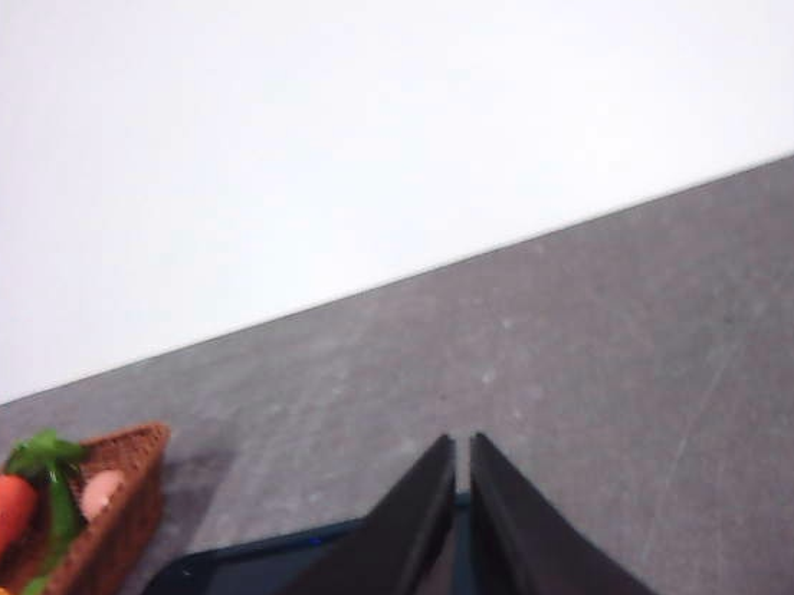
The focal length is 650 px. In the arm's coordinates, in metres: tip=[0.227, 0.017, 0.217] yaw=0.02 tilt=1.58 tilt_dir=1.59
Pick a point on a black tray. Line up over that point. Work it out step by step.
Black tray: at (248, 587)
Where the gripper would land: below the picture
Gap right in the picture ~ -0.210 m
Gap up in the picture ~ 0.207 m
Picture right, in the arm's axes = (cos(yaw), sin(yaw)) = (cos(0.02), sin(0.02)) = (1.000, 0.020)
Picture up, in the arm's axes = (-sin(yaw), cos(yaw)) = (-0.020, 1.000)
Move = gap right * picture right + gap up * picture up = -0.210 * (1.000, 0.020) + 0.207 * (-0.020, 1.000) = (-0.214, 0.203) m
Goal = tip + move = (0.227, 0.017) + (-0.214, 0.203) = (0.013, 0.220) m
Distance to move = sqrt((-0.214)**2 + 0.203**2) = 0.295 m
Lined up to begin with (within 0.02 m)? 0.295 >= 0.02, so no
